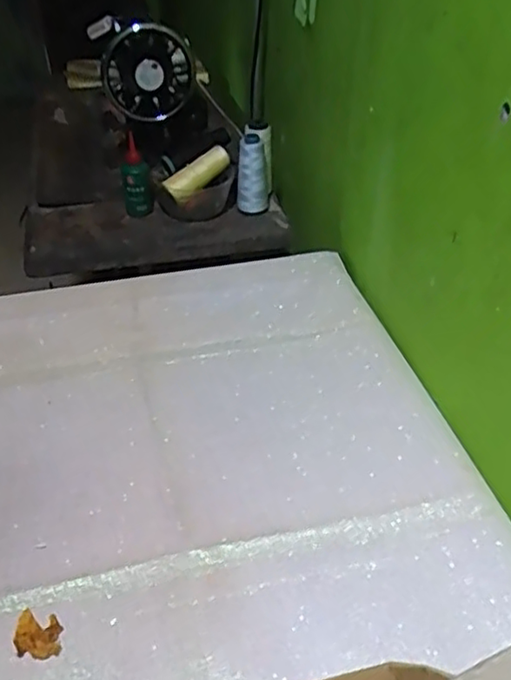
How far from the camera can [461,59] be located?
0.54 meters

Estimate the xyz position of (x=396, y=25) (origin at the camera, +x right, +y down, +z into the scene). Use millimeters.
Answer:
(132, -295, 627)

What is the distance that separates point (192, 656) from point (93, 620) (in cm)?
8.3

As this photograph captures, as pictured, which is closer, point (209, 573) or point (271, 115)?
point (209, 573)

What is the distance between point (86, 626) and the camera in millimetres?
476

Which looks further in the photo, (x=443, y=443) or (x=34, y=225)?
(x=34, y=225)

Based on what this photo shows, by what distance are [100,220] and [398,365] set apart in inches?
19.65

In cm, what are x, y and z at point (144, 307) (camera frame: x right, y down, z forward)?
(-13.3, -3.8, 77.4)

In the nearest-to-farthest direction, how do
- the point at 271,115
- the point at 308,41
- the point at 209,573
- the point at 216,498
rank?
1. the point at 209,573
2. the point at 216,498
3. the point at 308,41
4. the point at 271,115

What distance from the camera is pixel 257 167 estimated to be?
0.92 m

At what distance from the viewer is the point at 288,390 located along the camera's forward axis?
2.189ft

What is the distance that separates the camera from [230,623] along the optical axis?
47.6 cm

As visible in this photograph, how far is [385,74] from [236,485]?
1.429ft

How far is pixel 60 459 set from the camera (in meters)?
0.60

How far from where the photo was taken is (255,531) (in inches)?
21.17

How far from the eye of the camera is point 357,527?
539 millimetres

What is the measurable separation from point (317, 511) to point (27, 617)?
9.69 inches

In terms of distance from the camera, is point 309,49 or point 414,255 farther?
point 309,49

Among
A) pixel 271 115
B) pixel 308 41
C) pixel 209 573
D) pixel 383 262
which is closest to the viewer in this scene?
pixel 209 573

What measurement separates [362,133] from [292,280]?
0.616ft

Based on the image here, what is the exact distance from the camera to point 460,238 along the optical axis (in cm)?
57.9

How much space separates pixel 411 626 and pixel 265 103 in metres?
0.85

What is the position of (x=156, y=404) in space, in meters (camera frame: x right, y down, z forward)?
(-0.101, 0.066, 0.655)
